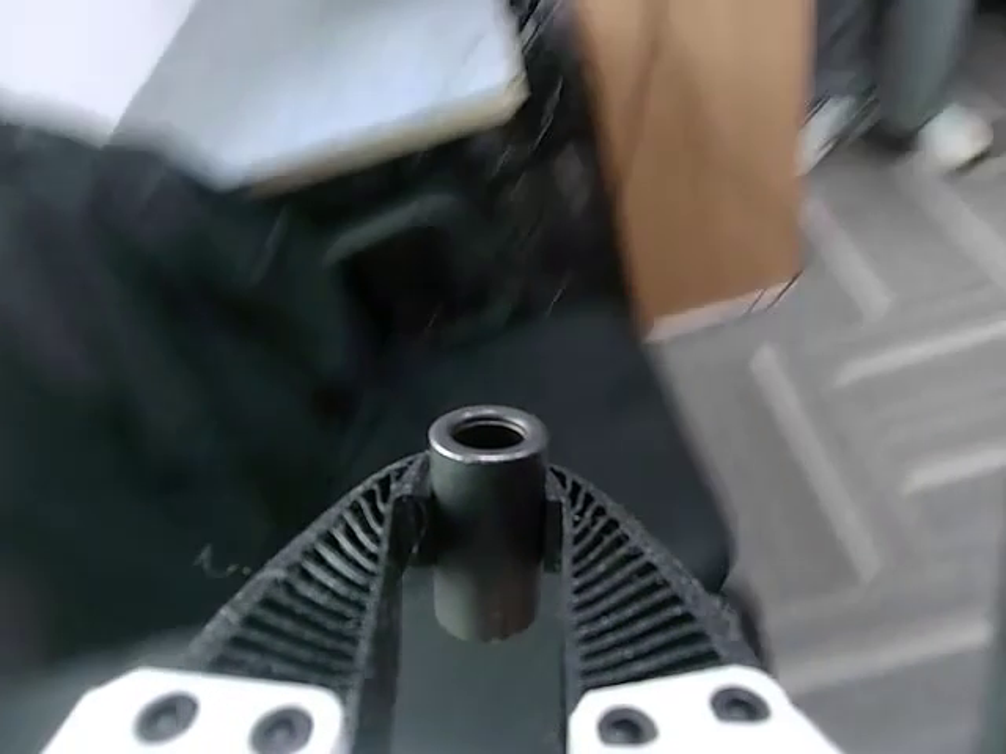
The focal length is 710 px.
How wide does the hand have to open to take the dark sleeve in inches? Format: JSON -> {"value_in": 0.7}
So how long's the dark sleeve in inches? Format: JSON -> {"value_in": 1.7}
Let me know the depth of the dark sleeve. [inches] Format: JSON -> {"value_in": 4.8}
